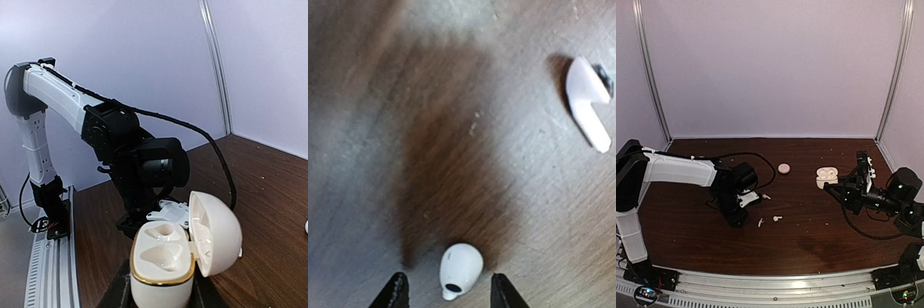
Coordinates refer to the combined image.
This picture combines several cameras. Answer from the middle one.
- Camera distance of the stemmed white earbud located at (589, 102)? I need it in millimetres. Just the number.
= 71
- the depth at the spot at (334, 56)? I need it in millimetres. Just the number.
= 67
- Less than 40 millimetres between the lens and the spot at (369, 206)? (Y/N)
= N
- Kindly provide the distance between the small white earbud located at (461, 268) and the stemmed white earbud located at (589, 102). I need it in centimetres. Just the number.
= 6.8
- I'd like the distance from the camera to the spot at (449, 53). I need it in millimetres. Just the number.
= 70
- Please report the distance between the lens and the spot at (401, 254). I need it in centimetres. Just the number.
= 9.5
